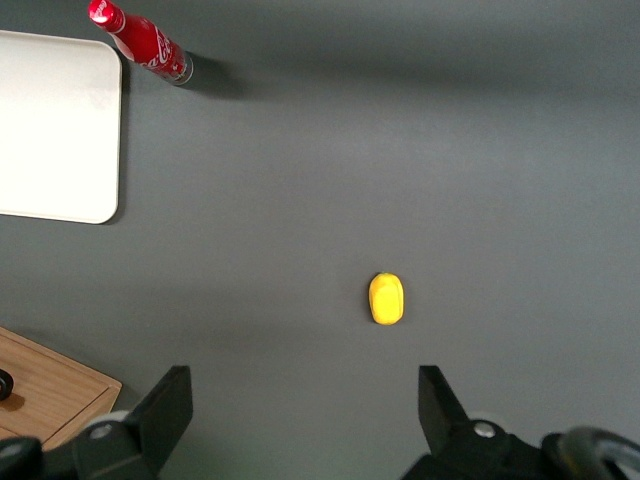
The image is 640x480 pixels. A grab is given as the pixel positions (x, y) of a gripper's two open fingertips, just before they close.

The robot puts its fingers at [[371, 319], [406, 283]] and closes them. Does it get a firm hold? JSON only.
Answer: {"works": true}

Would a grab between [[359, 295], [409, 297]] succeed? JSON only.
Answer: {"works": true}

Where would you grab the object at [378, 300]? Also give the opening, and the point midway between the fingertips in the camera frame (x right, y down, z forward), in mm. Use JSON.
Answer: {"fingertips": [[362, 296], [406, 295]], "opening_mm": 68, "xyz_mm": [92, 85, 592]}

